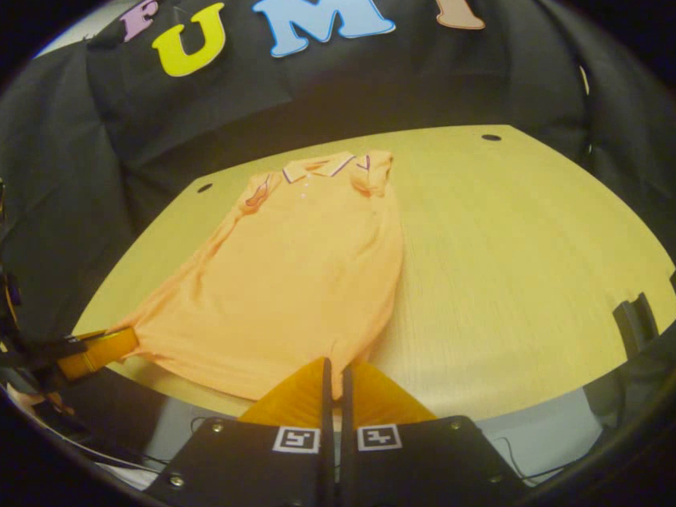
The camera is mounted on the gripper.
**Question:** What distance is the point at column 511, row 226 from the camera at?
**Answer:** Estimated at 28.5 cm.

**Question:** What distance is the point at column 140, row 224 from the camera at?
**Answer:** Estimated at 79.4 cm.

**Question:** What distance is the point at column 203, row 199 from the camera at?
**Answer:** Estimated at 61.0 cm.

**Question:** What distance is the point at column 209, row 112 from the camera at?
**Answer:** Estimated at 60.7 cm.

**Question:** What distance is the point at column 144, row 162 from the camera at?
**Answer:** Estimated at 72.7 cm.

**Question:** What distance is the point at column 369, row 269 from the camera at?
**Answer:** Estimated at 28.0 cm.

